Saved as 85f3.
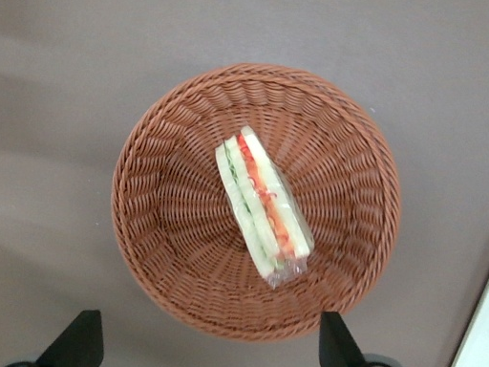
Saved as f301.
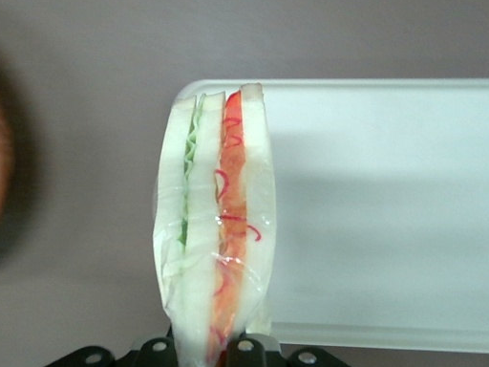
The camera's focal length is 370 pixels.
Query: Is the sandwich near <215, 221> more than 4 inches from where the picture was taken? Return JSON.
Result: {"result": true}
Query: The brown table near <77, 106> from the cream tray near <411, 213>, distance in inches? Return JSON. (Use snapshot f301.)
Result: {"result_in": 13.3}
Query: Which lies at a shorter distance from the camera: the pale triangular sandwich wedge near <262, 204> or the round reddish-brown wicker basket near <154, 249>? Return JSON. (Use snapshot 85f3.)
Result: {"result": "pale triangular sandwich wedge"}
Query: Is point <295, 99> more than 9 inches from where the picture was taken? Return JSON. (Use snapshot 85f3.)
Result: {"result": true}
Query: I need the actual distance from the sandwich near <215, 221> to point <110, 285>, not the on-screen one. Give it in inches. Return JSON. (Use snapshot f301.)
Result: {"result_in": 12.0}
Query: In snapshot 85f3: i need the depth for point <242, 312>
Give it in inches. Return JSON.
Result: {"result_in": 16.6}
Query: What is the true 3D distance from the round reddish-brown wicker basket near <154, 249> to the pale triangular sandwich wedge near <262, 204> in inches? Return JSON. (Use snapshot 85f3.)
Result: {"result_in": 6.2}
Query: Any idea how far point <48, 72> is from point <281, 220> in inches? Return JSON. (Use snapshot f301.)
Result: {"result_in": 10.5}
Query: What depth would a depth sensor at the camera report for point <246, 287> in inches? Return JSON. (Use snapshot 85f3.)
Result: {"result_in": 17.2}
